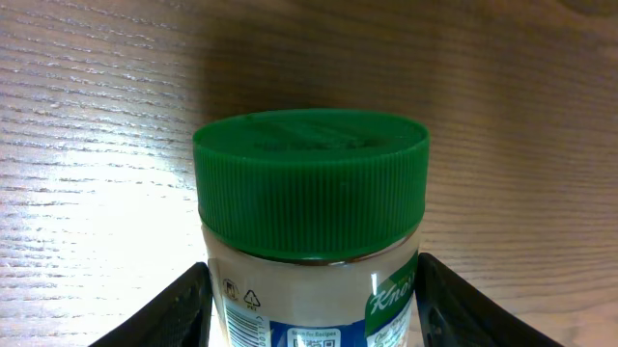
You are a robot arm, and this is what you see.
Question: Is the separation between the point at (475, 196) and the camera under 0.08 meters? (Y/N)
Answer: N

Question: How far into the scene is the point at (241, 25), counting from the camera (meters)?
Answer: 0.107 meters

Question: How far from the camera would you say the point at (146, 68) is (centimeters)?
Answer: 10.4 centimeters

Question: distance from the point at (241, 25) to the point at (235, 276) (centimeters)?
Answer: 8.2 centimeters

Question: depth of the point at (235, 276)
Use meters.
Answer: 0.077 meters

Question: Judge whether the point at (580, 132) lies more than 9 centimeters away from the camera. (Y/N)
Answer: Y

